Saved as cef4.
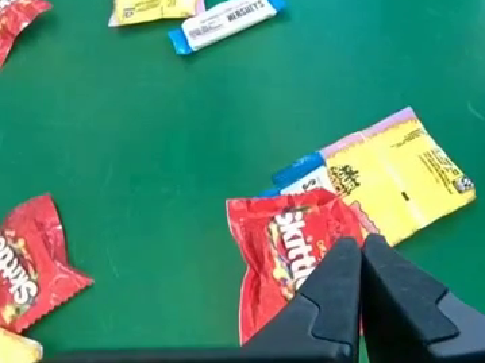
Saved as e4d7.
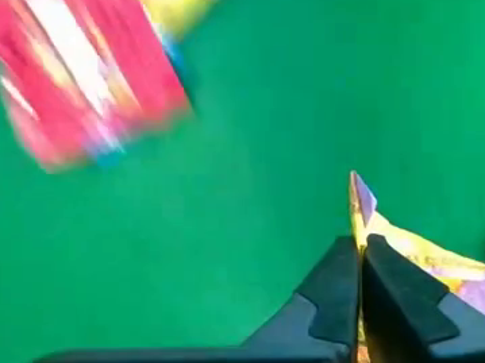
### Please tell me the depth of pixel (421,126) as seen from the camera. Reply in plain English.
Seen from the camera, pixel (421,126) lies at a depth of 0.198 metres.

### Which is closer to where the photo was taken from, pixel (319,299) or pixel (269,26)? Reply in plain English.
Between pixel (319,299) and pixel (269,26), the lens is nearest to pixel (319,299).

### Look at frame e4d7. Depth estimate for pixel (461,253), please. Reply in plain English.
The depth of pixel (461,253) is 0.191 metres.

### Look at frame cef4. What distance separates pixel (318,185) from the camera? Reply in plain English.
Seen from the camera, pixel (318,185) lies at a depth of 0.253 metres.

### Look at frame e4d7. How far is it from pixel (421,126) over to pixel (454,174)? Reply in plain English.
Measured in 3D, the distance from pixel (421,126) to pixel (454,174) is 0.028 metres.

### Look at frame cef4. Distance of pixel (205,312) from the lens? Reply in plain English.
The estimated depth of pixel (205,312) from the camera is 0.252 metres.

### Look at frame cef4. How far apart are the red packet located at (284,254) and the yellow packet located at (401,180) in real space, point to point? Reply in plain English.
The straight-line distance between the red packet located at (284,254) and the yellow packet located at (401,180) is 0.083 metres.

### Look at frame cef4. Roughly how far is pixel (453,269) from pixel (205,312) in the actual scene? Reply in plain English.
In the real scene, pixel (453,269) and pixel (205,312) are separated by 0.139 metres, point to point.

